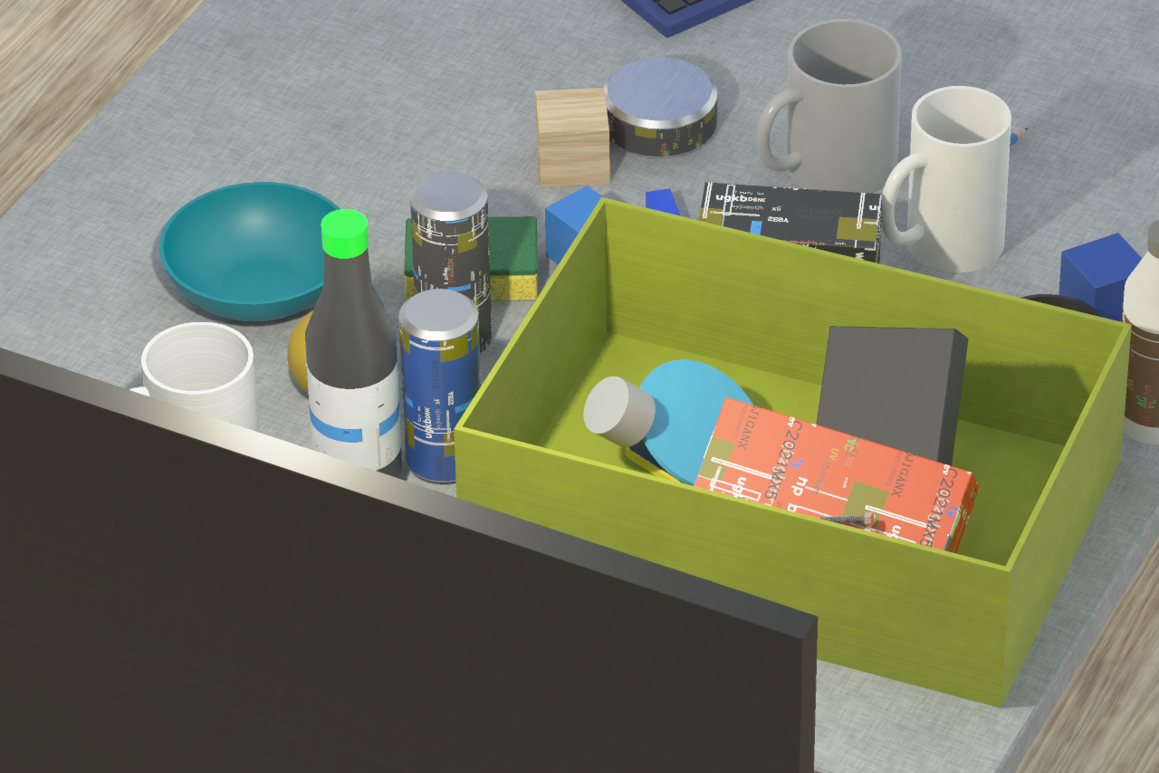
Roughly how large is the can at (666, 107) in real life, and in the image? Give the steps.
True span ≈ 8.0 cm
Endpoints: (607, 107), (716, 107)
Apparent span = 716 - 607 = 109 px
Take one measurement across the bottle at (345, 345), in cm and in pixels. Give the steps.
True span ≈ 5.9 cm
Endpoints: (306, 348), (396, 342)
Apparent span = √((396 - 306)² + (348 - 342)²) = 90 px
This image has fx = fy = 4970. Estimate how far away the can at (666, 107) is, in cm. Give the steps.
Distance = focal length · true span / apparent span = 4970 · 8.0 / 109 = 364.8 cm
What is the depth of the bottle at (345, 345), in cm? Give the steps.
Distance = focal length · true span / apparent span = 4970 · 5.9 / 90 = 325.8 cm
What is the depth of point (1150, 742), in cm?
406.1
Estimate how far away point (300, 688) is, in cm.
288.8
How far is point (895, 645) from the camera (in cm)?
320.8
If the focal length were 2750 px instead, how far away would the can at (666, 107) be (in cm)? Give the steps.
Distance = focal length · true span / apparent span = 2750 · 8.0 / 109 = 201.8 cm
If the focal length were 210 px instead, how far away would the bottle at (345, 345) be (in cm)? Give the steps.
Distance = focal length · true span / apparent span = 210 · 5.9 / 90 = 13.8 cm
